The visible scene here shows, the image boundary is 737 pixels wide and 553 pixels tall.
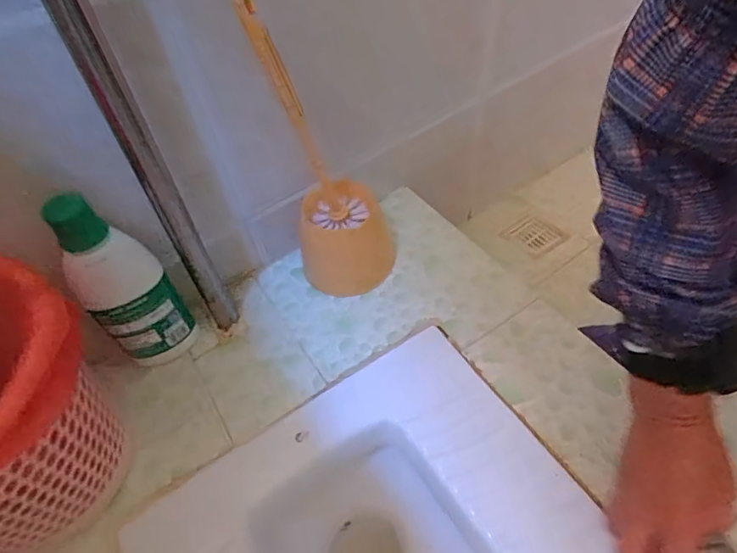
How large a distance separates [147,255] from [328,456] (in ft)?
0.983

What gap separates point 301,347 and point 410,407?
0.156 m

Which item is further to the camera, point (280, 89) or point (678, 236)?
point (280, 89)

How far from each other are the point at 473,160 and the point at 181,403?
64.9 cm

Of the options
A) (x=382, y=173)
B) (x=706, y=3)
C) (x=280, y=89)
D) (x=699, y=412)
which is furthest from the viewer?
(x=382, y=173)

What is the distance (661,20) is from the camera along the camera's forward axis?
0.866 feet

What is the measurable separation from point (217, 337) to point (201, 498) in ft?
0.637

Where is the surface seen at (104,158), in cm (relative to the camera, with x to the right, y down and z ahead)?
(-26.2, -11.7, 47.7)

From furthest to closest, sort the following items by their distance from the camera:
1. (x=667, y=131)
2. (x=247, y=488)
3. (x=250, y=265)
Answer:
(x=250, y=265), (x=247, y=488), (x=667, y=131)

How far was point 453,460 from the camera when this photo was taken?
0.527 meters

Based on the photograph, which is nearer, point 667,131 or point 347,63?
point 667,131

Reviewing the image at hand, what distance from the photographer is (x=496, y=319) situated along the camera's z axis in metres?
0.622

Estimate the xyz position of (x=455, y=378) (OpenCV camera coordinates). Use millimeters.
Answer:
(105, 123, 580)

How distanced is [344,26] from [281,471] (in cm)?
51.0

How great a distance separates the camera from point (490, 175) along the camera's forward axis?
0.940 meters

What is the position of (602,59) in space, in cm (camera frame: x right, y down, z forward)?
(42.4, -39.3, 87.2)

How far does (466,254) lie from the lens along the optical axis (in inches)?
27.33

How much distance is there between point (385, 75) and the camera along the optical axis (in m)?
0.670

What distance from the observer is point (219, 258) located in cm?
63.8

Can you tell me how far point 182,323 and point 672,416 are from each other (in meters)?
0.516

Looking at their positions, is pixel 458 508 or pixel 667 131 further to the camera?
pixel 458 508

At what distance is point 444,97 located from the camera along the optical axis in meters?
0.763

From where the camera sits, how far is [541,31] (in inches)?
30.04
